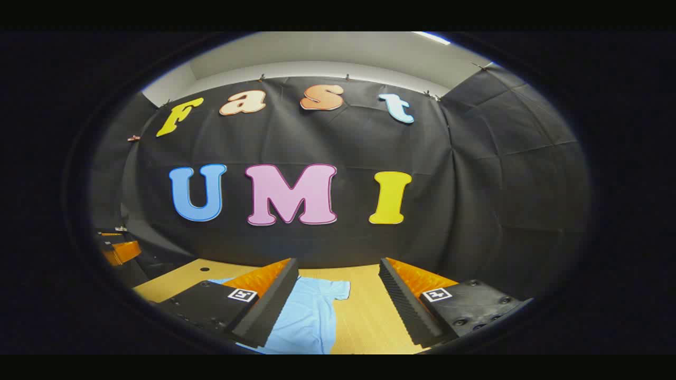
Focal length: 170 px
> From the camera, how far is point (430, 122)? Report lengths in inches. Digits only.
29.6
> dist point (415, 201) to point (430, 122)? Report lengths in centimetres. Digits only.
51.1
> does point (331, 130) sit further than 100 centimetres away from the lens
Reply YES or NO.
NO.
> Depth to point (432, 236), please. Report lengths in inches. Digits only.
29.9
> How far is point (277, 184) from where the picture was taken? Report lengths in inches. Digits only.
25.2
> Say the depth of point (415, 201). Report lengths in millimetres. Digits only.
760
